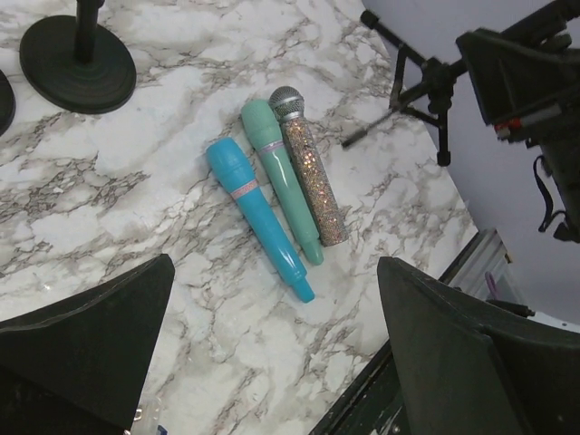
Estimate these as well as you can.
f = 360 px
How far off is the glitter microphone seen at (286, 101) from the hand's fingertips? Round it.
15 inches.
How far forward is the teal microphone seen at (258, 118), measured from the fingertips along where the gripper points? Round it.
12 inches.
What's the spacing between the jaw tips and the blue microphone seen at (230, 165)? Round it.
12 inches.
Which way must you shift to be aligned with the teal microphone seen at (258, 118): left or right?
Left.
